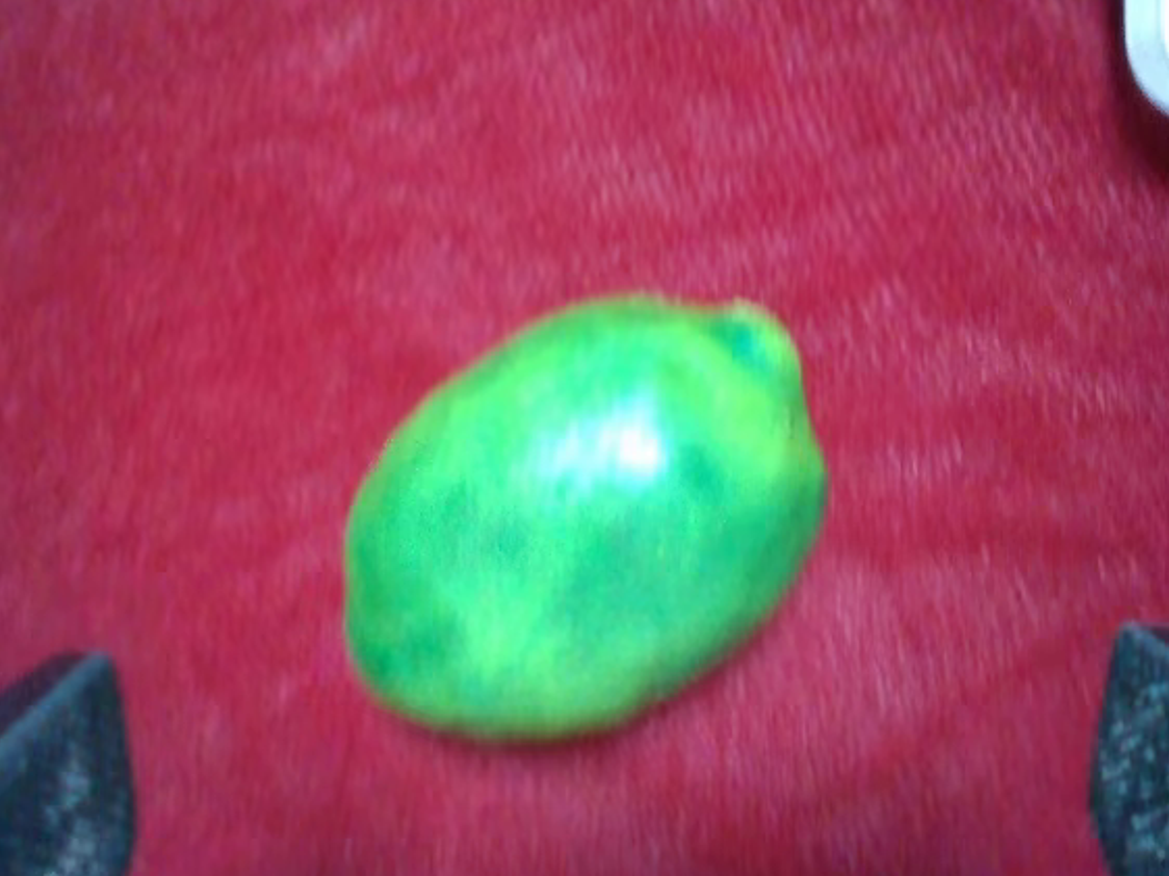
The span of the green fruit along its longest direction is 3.3 inches.
Measured across, the green fruit comes to 2.3 inches.
